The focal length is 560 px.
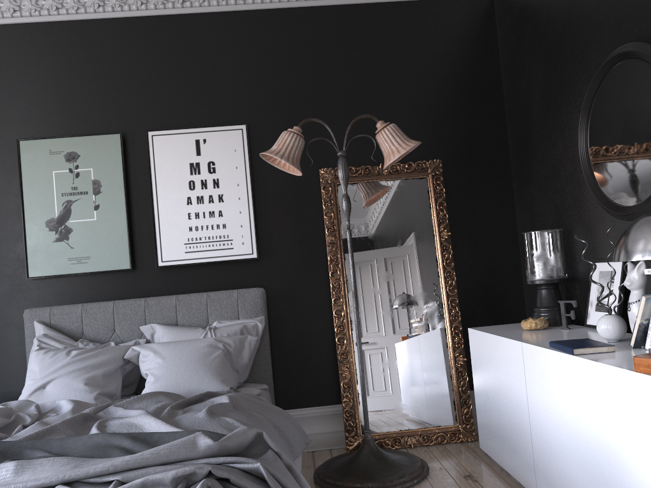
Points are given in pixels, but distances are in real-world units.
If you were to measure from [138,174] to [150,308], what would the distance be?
3.48 feet

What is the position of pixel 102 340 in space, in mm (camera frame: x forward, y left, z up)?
(4163, 1646, -628)

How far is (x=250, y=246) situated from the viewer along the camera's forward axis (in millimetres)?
4391

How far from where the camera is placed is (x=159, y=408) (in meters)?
3.11

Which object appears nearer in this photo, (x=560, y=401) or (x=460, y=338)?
(x=560, y=401)

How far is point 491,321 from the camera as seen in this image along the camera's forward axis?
4.53 meters

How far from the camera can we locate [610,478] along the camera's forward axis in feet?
7.47

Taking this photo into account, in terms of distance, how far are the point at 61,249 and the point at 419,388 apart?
2.93 metres

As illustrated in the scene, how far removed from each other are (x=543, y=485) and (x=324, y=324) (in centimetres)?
201

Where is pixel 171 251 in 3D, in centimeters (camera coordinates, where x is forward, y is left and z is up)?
(435, 119, 3)

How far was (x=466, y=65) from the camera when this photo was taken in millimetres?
4618

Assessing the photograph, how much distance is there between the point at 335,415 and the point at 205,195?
1999 millimetres

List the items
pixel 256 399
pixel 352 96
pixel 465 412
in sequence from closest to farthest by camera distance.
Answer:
pixel 256 399, pixel 465 412, pixel 352 96

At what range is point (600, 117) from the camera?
10.6ft

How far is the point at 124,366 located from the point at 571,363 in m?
2.85

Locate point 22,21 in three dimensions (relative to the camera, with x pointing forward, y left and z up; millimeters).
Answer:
(4388, 2358, 1823)

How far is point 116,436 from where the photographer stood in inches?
92.9

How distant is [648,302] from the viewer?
241cm

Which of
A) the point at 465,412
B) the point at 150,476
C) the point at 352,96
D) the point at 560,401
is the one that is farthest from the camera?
the point at 352,96

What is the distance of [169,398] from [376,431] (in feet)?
5.49

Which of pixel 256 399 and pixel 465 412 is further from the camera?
pixel 465 412

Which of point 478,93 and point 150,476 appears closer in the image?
point 150,476

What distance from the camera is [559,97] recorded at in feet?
12.2
